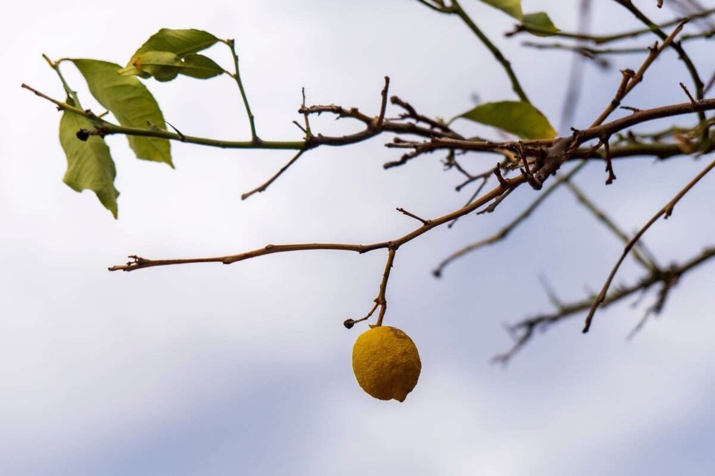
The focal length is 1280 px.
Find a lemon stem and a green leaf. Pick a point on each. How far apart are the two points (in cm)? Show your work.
Lemon stem: at (385, 285), depth ≈ 108.1 cm
Green leaf: at (88, 161), depth ≈ 115.4 cm
Offset in the image plane ≈ 28.8 cm
Depth offset = 115.4 − 108.1 = 7.3 cm
Total distance = √(offset in the image plane² + depth offset²) = √(28.8² + 7.3²) = 29.7 cm
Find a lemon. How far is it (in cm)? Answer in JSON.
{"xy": [386, 362], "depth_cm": 101.7}
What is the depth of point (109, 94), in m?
1.162
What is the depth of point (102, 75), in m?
1.171
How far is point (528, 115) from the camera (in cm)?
128.8
